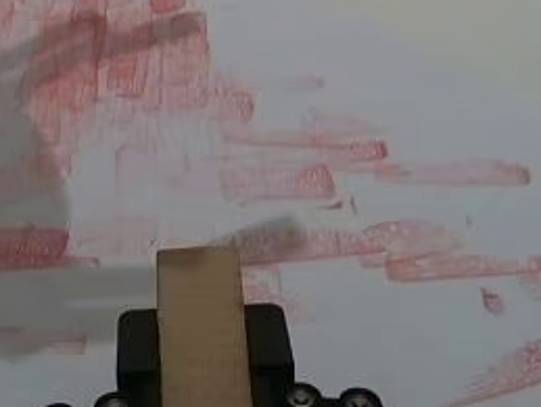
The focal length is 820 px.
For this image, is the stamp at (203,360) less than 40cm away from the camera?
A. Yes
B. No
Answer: A. Yes
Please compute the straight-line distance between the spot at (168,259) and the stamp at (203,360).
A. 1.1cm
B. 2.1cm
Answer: B. 2.1cm
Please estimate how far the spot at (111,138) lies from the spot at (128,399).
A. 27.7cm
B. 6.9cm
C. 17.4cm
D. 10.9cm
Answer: D. 10.9cm
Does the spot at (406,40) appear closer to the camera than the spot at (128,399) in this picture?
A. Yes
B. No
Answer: B. No
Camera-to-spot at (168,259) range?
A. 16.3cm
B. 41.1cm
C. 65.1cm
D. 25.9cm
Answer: A. 16.3cm
